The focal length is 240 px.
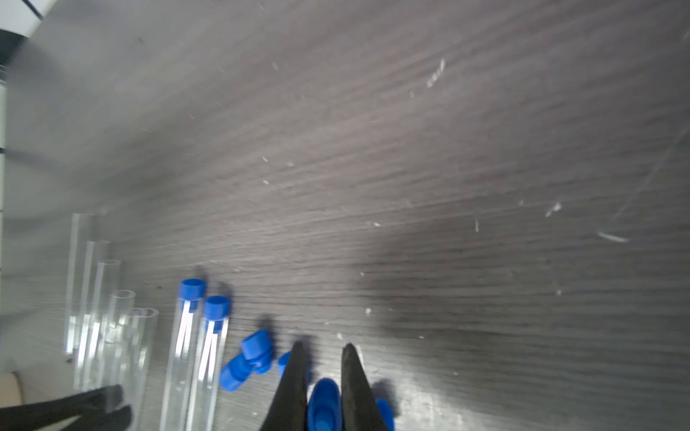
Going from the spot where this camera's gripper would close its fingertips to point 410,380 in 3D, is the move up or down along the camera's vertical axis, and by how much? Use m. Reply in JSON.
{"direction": "down", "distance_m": 0.023}

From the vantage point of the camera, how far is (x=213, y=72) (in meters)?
0.199

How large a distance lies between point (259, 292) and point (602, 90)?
0.192 m

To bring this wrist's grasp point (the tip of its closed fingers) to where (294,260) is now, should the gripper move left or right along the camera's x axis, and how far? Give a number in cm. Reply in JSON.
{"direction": "left", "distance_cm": 2.5}

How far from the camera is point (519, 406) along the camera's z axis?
9.7 cm

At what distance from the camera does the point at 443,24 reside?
0.384 feet

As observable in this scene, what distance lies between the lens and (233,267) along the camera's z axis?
7.01 inches

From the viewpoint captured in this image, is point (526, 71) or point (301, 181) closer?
point (526, 71)

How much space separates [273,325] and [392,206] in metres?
0.105

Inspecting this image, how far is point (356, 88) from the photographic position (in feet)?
0.451

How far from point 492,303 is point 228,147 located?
19.0 cm

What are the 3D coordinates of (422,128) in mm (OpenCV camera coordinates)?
(44, -41, 120)

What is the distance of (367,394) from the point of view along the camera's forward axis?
0.066 meters

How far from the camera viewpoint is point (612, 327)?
8.6cm

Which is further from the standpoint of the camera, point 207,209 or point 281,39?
point 207,209

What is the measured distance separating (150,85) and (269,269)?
232 millimetres

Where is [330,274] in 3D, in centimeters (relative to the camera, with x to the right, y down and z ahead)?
(-0.2, 3.1, 14.0)

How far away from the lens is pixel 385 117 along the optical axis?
129mm

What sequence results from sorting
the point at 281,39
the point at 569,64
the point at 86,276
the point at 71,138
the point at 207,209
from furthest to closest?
the point at 71,138 → the point at 86,276 → the point at 207,209 → the point at 281,39 → the point at 569,64

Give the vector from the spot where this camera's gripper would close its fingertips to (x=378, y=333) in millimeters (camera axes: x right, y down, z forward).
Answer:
(23, 5, 30)

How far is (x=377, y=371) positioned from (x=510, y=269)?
0.257 ft

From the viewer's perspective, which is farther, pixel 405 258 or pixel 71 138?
pixel 71 138

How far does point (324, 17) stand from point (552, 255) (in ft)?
0.554

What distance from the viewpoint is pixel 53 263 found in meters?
0.354

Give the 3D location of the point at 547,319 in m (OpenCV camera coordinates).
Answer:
(0.084, 0.037, 0.094)

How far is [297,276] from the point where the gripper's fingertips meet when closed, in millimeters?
62

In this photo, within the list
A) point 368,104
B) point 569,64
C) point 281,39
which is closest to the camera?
point 569,64
